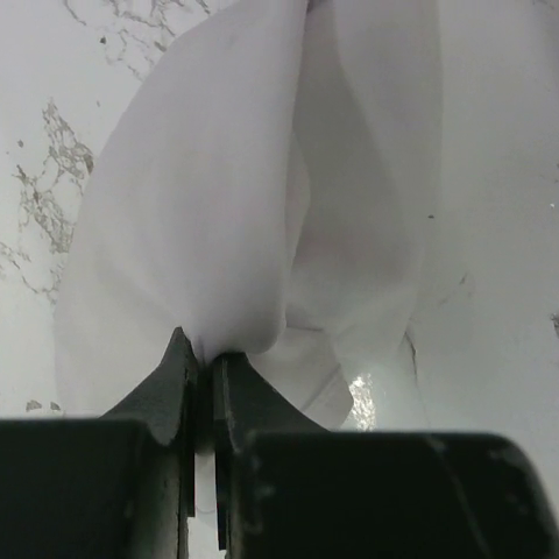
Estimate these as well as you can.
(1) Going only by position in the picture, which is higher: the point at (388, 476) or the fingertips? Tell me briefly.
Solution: The fingertips are higher in the picture.
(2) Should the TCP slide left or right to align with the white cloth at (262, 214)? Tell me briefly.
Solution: Going by the photo, right.
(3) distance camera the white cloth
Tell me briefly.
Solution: Around 15.5 cm.
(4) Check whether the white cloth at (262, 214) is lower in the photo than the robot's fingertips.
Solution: No.
